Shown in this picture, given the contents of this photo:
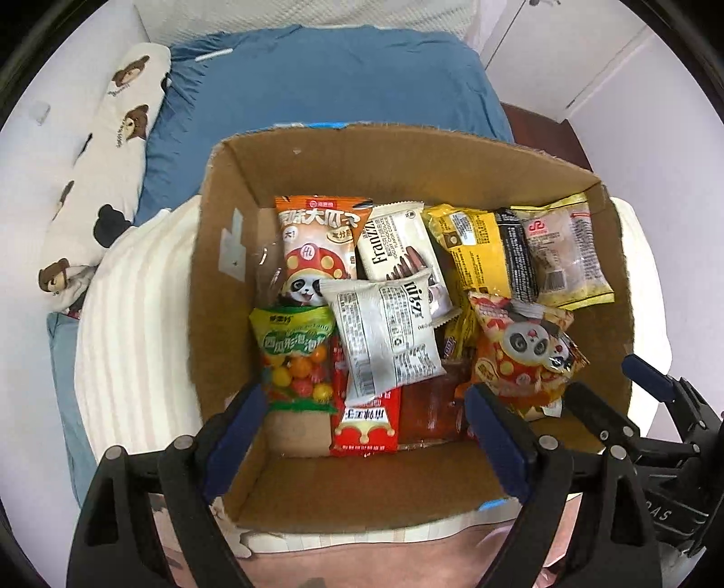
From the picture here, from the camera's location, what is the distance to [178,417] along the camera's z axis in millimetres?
202

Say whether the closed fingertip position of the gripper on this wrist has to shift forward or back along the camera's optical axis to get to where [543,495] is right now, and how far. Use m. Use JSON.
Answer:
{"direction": "back", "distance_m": 0.082}

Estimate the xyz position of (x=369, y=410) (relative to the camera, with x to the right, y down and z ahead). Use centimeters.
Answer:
(0.6, 8.4, 21.2)

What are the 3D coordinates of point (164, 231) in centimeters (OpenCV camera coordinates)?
(-21.3, -8.0, 23.8)

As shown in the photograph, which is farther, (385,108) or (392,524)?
(385,108)

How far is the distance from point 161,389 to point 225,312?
5.06 inches

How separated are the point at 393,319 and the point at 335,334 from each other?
0.158ft

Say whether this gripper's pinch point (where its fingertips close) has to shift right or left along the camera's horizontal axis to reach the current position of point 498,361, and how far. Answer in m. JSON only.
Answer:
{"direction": "right", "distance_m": 0.094}

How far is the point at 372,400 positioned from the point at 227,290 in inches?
5.37

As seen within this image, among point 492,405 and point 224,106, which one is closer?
point 492,405

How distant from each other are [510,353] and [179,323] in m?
0.266

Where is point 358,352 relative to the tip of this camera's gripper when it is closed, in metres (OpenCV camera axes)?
(-0.002, -0.004, 0.054)

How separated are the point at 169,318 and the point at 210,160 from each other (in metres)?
0.150

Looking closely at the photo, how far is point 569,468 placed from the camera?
54 millimetres

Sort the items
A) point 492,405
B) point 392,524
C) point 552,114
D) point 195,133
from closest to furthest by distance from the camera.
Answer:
point 492,405, point 392,524, point 195,133, point 552,114

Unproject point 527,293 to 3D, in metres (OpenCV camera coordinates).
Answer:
(0.150, -0.011, 0.221)

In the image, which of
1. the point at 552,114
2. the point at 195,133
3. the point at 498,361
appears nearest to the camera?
the point at 498,361

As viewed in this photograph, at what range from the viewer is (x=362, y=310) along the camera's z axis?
0.185 meters

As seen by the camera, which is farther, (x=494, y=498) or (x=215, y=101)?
(x=215, y=101)

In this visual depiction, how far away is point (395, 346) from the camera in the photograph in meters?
0.187

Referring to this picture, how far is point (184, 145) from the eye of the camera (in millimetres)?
595

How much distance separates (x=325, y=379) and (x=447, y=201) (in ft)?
0.616

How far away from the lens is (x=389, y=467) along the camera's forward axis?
197 millimetres

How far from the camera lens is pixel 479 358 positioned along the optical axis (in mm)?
192

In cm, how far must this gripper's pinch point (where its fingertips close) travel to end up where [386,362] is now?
5.8

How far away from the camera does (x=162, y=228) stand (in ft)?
0.802

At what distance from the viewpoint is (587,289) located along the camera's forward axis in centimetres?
18.5
